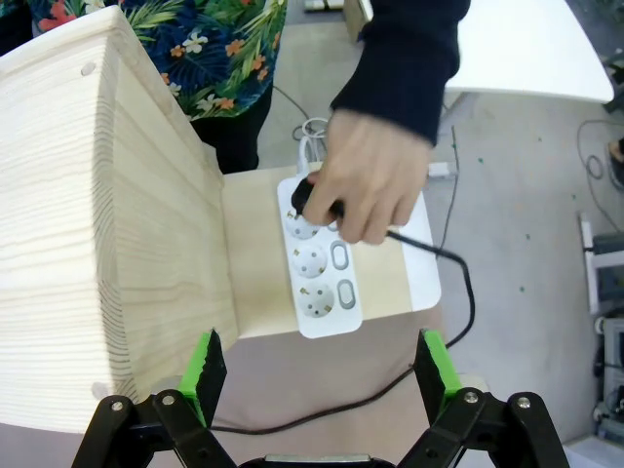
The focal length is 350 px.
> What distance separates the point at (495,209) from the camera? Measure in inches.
56.4 in.
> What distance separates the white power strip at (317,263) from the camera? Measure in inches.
14.7 in.
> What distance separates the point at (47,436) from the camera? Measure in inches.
16.0 in.
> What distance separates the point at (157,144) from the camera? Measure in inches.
8.0 in.
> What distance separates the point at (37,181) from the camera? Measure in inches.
4.8 in.
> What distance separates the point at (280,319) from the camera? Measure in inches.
15.9 in.
